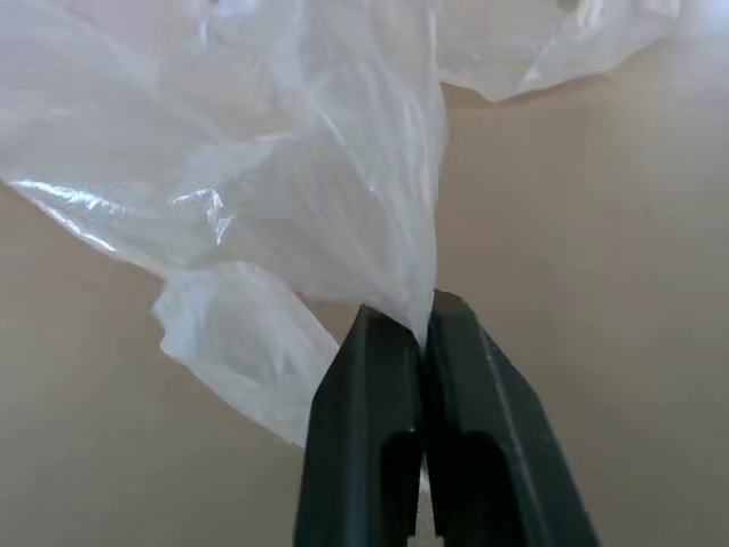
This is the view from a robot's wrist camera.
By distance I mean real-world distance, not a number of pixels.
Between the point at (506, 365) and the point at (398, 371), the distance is 1.7 centimetres.
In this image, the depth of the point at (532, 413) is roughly 6.1 centimetres.
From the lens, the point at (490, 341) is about 7.1 centimetres away.
